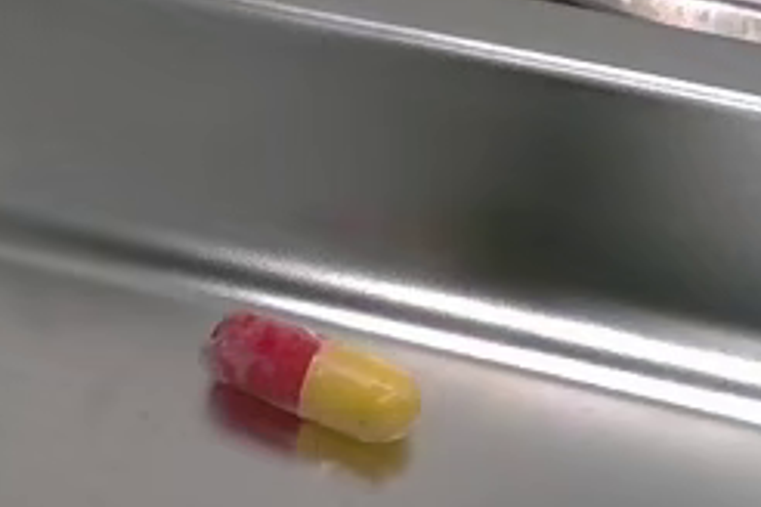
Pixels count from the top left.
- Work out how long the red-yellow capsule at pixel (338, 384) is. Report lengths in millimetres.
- around 21 mm
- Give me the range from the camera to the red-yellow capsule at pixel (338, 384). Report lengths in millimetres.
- around 112 mm
